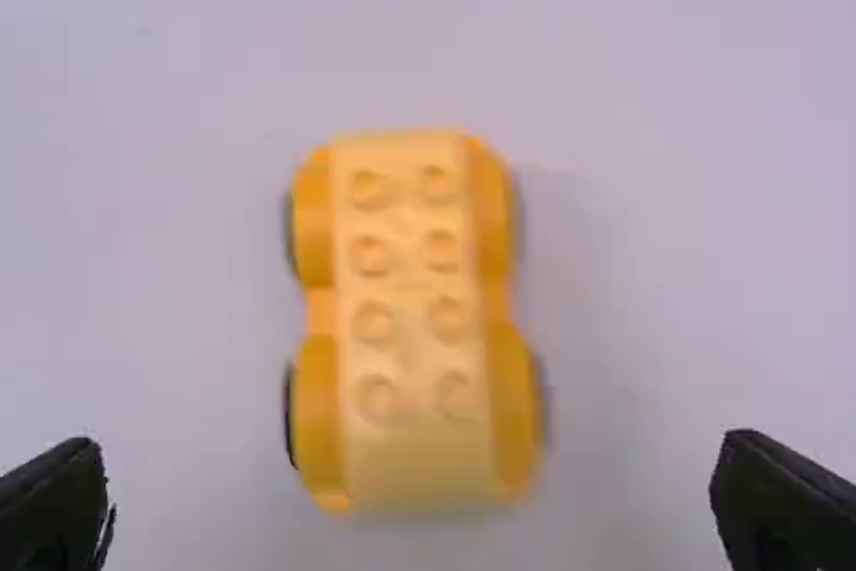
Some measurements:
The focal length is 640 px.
Is the yellow car at <420, 329> at a distance of less than 2.6 cm from the tips of the gripper fingers? Yes or no?

no

